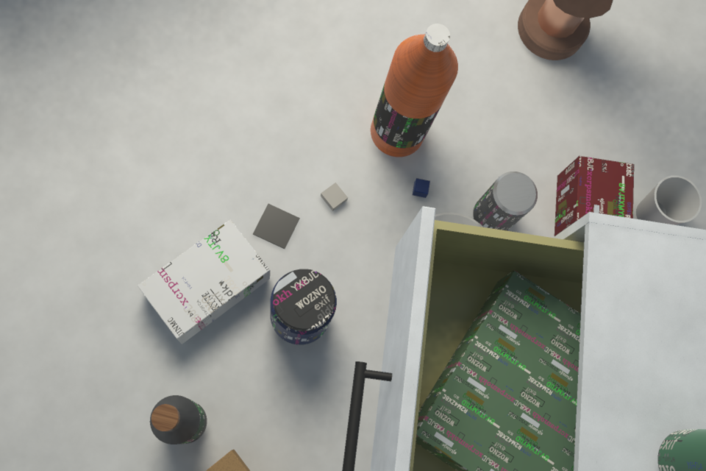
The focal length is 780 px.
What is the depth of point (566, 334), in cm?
77.3
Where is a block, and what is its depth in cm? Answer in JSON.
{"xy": [334, 196], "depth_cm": 119.6}
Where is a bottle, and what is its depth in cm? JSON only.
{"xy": [414, 91], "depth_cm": 101.4}
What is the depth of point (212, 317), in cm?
111.7
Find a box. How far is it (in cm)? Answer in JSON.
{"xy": [593, 190], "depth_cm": 115.8}
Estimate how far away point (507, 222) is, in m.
1.148
